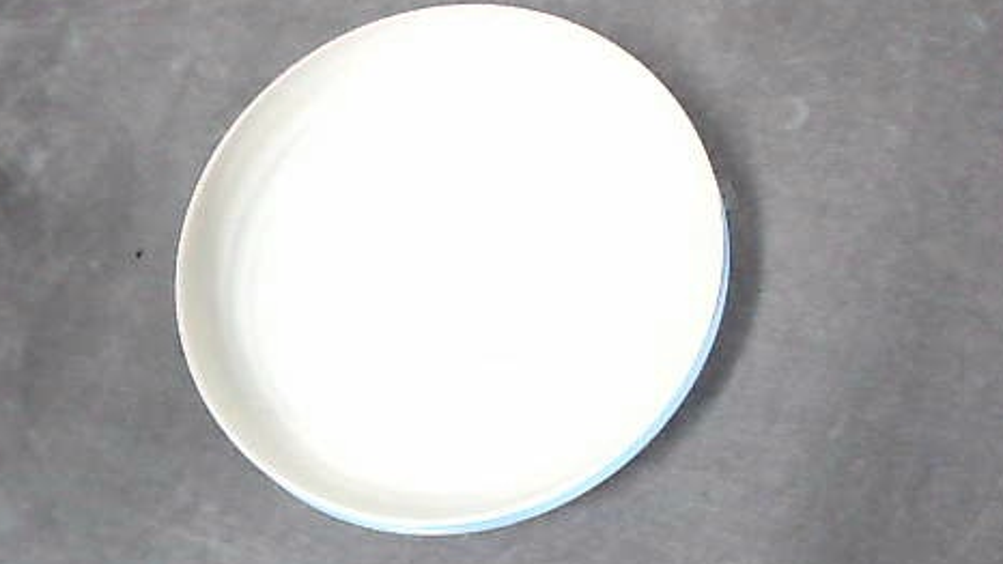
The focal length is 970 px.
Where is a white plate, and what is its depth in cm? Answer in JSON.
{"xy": [450, 261], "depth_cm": 37.9}
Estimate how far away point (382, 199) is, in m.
0.393
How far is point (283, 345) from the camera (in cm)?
38.1
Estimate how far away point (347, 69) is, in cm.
40.5
